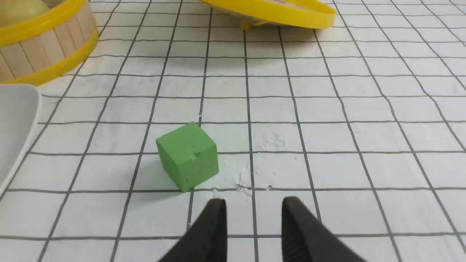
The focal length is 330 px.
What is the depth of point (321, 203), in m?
0.255
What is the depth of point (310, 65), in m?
0.395
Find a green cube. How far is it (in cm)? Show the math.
Location: (188, 156)
Edges: (175, 129), (203, 182)
Span in pixels = √((203 - 175)² + (182 - 129)²) = 60 px
Physical span ≈ 4.7 cm
Distance = focal length × physical span / span in pixels = 330 × 4.7 / 60 = 25.9 cm
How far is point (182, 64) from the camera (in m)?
0.396
